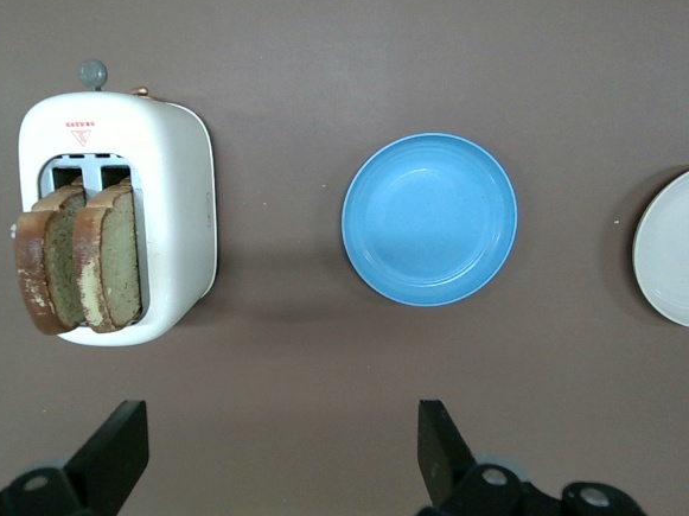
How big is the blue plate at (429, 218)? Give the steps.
Real span ≈ 19.8 cm
Edge pixels: (342, 219), (516, 219)
Span in pixels = 516 - 342 = 174 px
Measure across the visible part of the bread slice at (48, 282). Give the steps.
Real span ≈ 10.7 cm
Edge pixels: (48, 333), (50, 193)
Span in pixels = sqrt((50 - 48)^2 + (333 - 193)^2) = 140 px
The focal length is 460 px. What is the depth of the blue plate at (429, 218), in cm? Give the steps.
Depth = focal length * real span / span in pixels = 460 * 19.8 / 174 = 52.3 cm
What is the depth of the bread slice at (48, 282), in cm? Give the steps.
Depth = focal length * real span / span in pixels = 460 * 10.7 / 140 = 35.2 cm
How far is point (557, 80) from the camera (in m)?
0.512
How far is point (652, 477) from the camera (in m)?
0.596
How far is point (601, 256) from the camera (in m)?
0.547
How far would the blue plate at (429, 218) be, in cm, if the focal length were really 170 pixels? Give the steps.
Depth = focal length * real span / span in pixels = 170 * 19.8 / 174 = 19.3 cm
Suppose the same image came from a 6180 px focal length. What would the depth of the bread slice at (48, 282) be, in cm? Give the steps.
Depth = focal length * real span / span in pixels = 6180 * 10.7 / 140 = 472.3 cm
